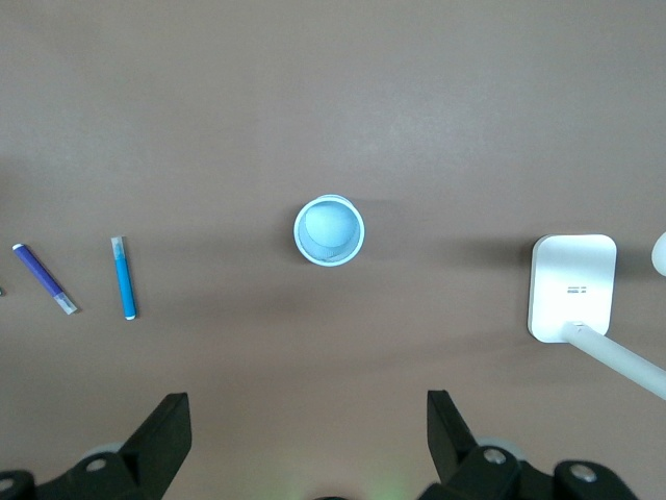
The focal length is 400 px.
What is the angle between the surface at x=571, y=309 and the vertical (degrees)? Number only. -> 88
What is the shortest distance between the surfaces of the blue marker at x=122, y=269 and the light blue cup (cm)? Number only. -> 27.1
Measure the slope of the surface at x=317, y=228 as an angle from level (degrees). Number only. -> 2
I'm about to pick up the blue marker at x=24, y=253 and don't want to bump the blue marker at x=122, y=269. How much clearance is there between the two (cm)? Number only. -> 8.1
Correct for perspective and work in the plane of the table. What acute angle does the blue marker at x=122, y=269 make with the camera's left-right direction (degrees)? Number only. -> 84
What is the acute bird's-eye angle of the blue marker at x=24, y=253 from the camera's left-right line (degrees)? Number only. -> 57
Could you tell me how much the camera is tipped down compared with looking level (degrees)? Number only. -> 79
